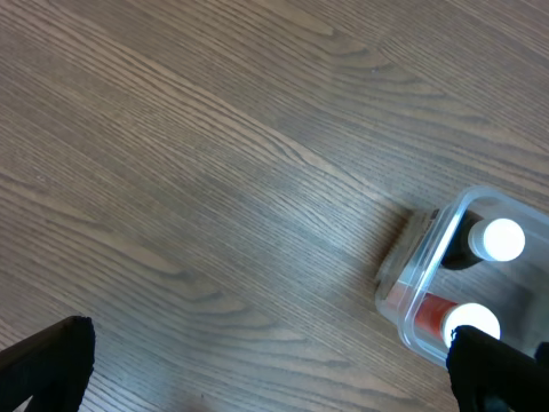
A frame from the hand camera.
Compare the depth of pixel (270, 361) and pixel (451, 216); which is closer to the camera? Answer: pixel (451, 216)
So how far away from us is pixel (308, 93) in this picture, in millimeters? Answer: 369 millimetres
does the camera sit more than 190 millimetres from pixel (482, 30)
Return a boolean. Answer: true
Is pixel (220, 44) more than 200 millimetres from where the picture was taken? Return a boolean. Answer: true
What's the camera depth reading for pixel (470, 17), in millimeters? Answer: 388 millimetres
